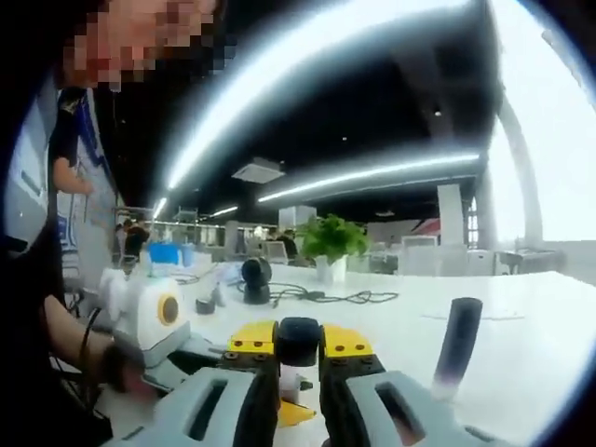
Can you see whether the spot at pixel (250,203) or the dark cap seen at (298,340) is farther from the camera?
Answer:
spot at pixel (250,203)
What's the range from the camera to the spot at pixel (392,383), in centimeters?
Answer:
4.7
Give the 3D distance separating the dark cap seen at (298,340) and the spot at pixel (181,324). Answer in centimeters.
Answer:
12.2
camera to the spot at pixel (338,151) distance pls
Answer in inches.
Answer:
130.3
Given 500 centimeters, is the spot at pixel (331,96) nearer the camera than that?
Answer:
Yes
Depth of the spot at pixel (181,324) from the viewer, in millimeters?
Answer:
137
